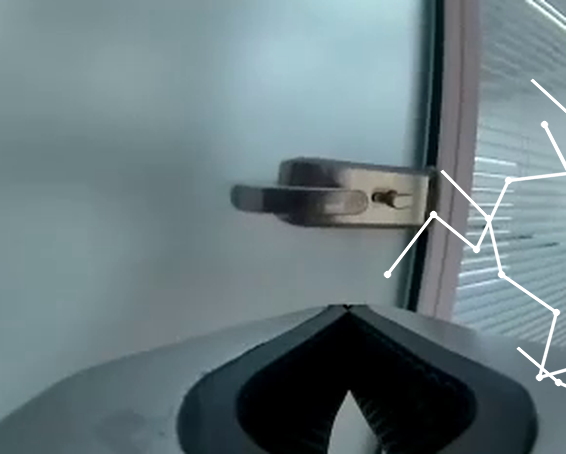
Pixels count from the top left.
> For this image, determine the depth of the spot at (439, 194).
About 31.3 cm.
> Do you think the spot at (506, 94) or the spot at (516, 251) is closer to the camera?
Pretty sure it's the spot at (506, 94).
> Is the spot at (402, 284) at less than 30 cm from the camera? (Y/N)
N.
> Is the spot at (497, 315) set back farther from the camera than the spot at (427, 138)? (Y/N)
Y.
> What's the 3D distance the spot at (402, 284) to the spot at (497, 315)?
Close to 24.4 cm.
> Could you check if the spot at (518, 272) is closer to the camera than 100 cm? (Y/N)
Y.
